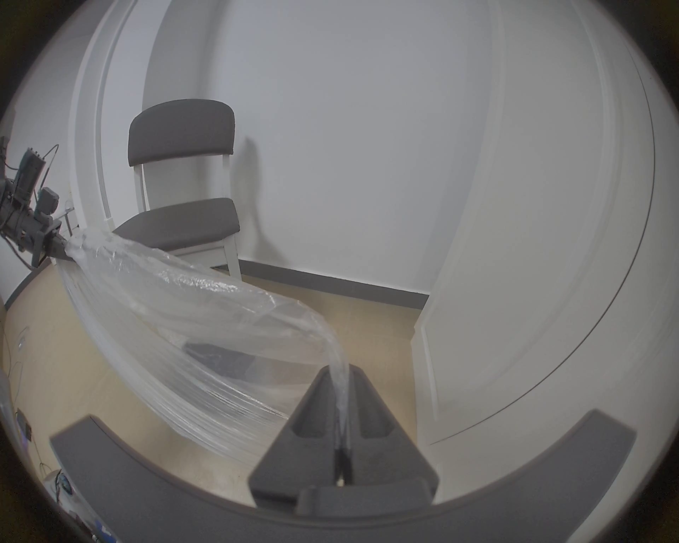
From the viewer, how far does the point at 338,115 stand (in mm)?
495

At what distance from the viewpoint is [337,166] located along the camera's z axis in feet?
1.938

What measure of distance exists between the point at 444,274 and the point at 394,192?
13.09 inches

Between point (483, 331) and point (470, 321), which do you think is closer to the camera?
point (483, 331)

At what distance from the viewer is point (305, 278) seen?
85.7 cm

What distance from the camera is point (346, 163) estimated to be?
1.901 feet

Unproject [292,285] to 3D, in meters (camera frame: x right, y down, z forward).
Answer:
(-0.235, 0.066, 0.889)

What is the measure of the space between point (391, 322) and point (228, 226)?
0.690 meters

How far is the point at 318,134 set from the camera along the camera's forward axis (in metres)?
0.538

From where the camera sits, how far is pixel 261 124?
0.537 metres

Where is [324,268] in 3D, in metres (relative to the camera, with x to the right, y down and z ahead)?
(-0.070, -0.016, 0.816)

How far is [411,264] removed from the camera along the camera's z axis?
0.733 m

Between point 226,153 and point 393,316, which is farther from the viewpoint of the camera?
point 393,316

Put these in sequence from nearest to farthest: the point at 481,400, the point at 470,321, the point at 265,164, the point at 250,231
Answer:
the point at 481,400
the point at 470,321
the point at 265,164
the point at 250,231

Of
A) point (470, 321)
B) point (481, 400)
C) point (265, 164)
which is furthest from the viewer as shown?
point (265, 164)

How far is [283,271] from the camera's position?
0.856 metres

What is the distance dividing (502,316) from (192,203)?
83.3 cm

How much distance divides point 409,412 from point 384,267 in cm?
54.1

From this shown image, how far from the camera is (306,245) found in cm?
77.2

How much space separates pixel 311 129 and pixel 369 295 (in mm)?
714

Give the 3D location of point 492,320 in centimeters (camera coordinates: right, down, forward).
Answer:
(25.6, 8.2, 24.7)

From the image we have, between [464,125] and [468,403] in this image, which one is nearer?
[468,403]

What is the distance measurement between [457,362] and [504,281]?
19.2 cm
